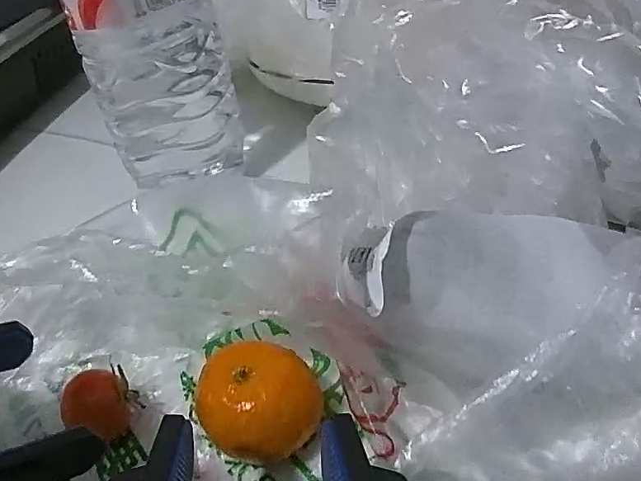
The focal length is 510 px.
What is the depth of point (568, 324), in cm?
11.6
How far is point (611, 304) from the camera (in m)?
0.11
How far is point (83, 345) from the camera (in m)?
0.20
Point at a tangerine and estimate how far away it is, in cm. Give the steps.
Location: (259, 389)
Endpoints: (239, 459), (279, 345)
Apparent span = √((279 - 239)² + (459 - 345)²) = 121 px
True span ≈ 3.8 cm
Distance = focal length × true span / apparent span = 510 × 3.8 / 121 = 16.0 cm
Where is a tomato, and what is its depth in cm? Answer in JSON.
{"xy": [96, 403], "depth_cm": 17.2}
